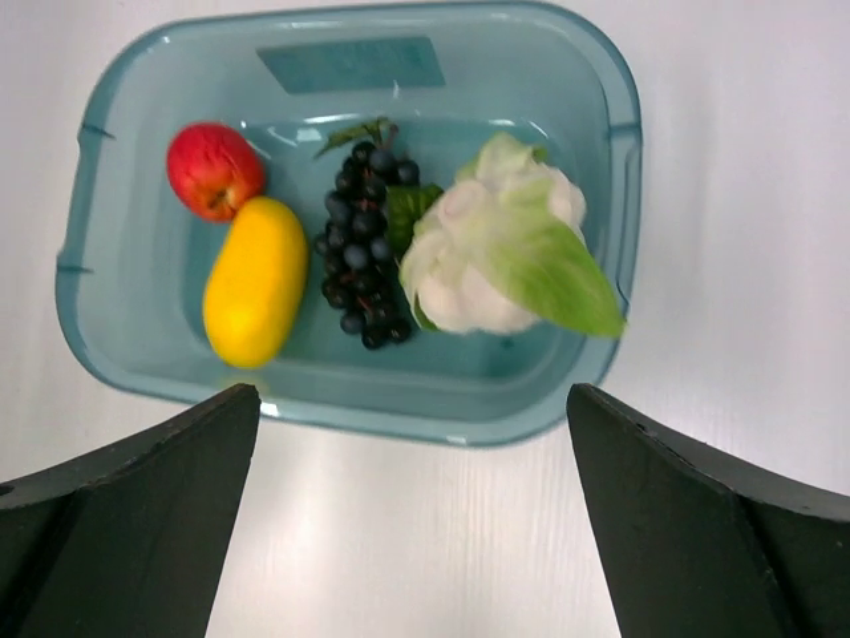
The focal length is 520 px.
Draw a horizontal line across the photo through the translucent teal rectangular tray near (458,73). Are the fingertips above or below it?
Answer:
below
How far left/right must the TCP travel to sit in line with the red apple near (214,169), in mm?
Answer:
140 to the left
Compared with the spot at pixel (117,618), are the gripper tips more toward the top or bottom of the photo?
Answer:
top
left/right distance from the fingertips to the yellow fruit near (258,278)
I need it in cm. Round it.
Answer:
11 to the left
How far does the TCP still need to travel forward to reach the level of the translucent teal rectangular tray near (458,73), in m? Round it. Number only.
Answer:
0.26
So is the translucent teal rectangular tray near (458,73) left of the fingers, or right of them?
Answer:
right
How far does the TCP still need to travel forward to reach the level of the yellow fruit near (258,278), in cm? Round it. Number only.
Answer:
17
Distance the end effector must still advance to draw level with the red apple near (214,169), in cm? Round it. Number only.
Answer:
23
